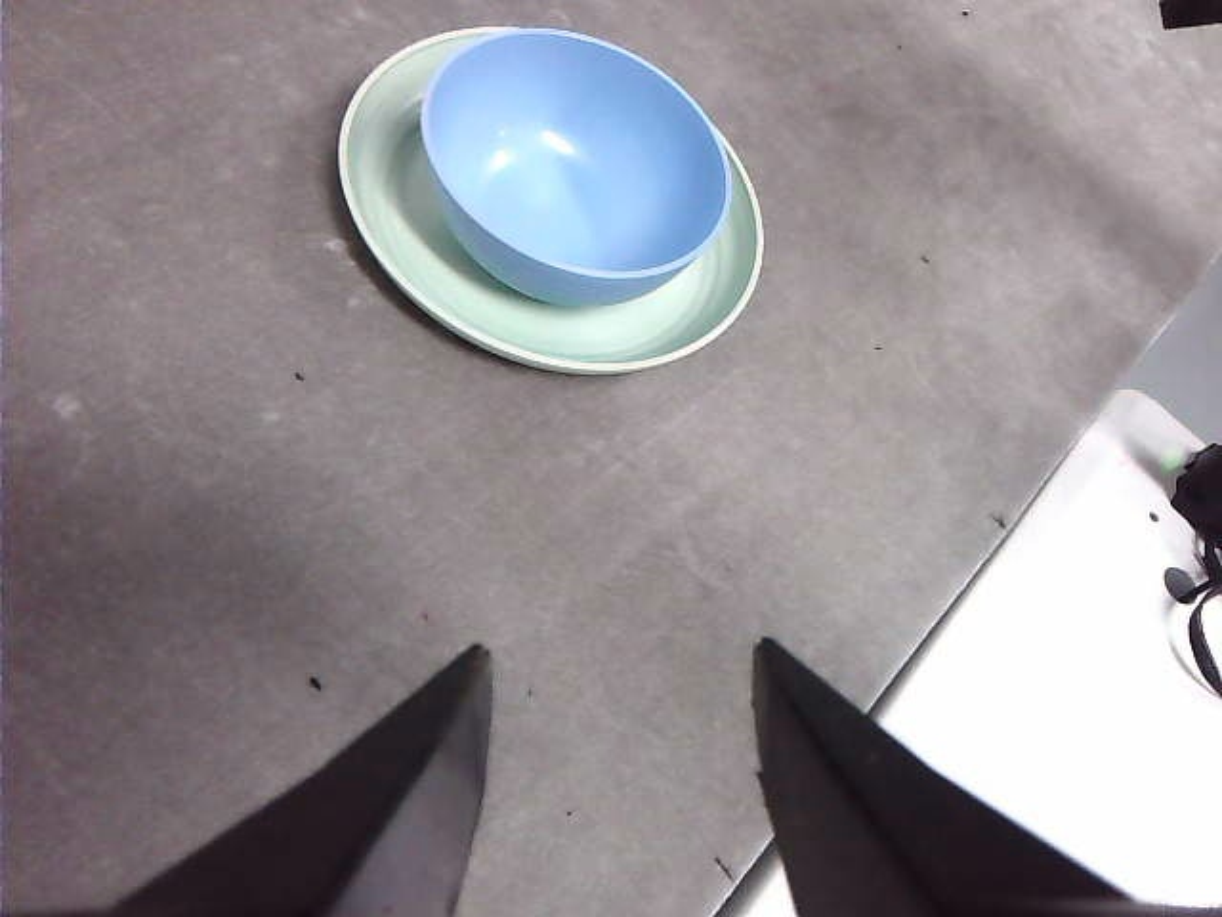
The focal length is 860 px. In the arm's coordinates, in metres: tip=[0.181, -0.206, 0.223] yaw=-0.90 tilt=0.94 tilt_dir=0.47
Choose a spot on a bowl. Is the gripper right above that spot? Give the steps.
Bowl: at (573, 165)
Going straight down, the gripper lands at: (468, 858)
Offset right in the picture ~ 0.019 m
Offset up in the picture ~ 0.315 m
Picture right, in the arm's axes = (cos(yaw), sin(yaw)) = (cos(-0.90), sin(-0.90)) = (0.622, -0.783)
Picture up, in the arm's axes = (-sin(yaw), cos(yaw)) = (0.783, 0.622)
Move = offset right * picture right + offset up * picture up = 0.019 * (0.622, -0.783) + 0.315 * (0.783, 0.622) = (0.258, 0.181) m
Target = tip + move = (0.181, -0.206) + (0.258, 0.181) = (0.439, -0.025) m
Length of the move = sqrt(0.258**2 + 0.181**2) = 0.315 m
Lined up (within 0.02 m)? 0.315 >= 0.02, so no
